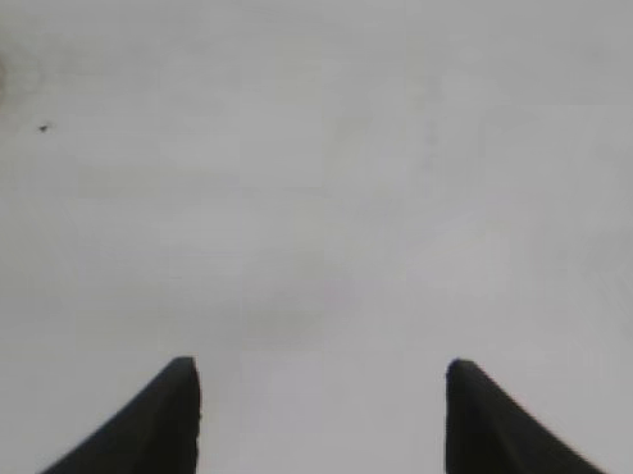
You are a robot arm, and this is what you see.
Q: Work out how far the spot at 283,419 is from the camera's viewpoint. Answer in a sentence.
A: Relative to the camera, the spot at 283,419 sits at a depth of 33.5 cm.
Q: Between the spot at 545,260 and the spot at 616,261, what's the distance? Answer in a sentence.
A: The direct distance between the spot at 545,260 and the spot at 616,261 works out to 4.4 cm.
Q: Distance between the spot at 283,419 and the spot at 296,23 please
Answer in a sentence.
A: The spot at 296,23 lies at a distance from the spot at 283,419 of about 28.1 cm.
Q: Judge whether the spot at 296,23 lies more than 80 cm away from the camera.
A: no
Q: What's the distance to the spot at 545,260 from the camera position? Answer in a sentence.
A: The z-distance from the camera to the spot at 545,260 is 39.2 cm.
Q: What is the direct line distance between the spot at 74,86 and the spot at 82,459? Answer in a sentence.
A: A straight line from the spot at 74,86 to the spot at 82,459 would be 38.6 cm long.
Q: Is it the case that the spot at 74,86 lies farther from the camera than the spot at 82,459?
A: yes
